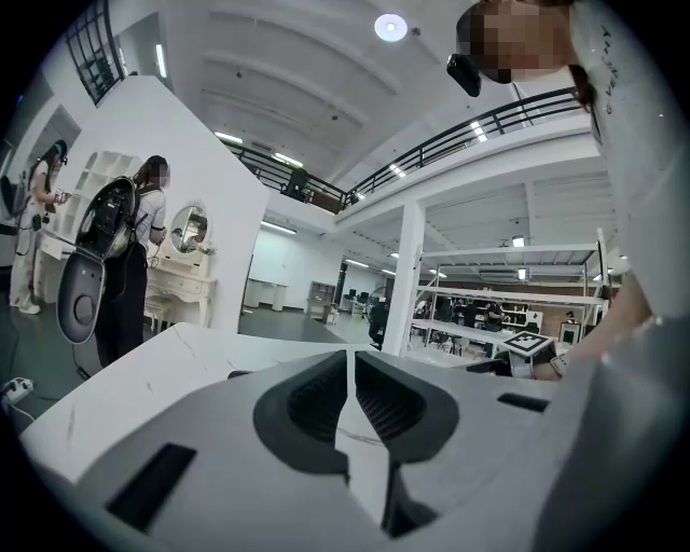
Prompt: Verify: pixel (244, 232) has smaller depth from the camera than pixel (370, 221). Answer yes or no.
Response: yes

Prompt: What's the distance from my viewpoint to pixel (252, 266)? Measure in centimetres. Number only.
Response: 400

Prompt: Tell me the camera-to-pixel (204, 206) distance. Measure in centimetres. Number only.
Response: 148

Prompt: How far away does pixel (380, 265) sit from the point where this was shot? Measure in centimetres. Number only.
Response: 532

